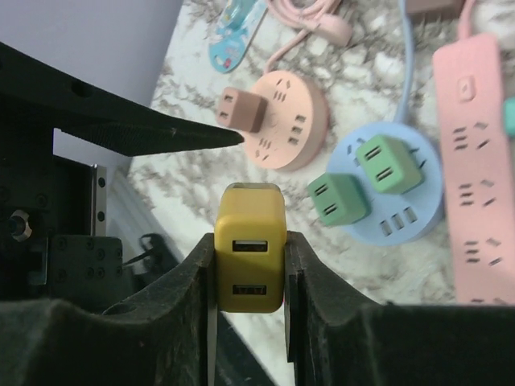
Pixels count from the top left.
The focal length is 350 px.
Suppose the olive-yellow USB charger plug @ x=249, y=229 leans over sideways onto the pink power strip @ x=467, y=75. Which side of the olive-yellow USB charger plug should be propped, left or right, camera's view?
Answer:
right
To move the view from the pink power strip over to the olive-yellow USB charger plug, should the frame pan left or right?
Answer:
left
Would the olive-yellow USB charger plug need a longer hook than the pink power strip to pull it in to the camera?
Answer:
no
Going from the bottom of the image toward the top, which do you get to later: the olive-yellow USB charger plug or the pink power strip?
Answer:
the pink power strip
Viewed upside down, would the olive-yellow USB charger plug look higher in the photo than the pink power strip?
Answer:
yes
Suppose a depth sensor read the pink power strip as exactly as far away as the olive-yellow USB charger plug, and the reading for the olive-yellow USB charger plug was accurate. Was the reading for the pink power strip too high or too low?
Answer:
too low
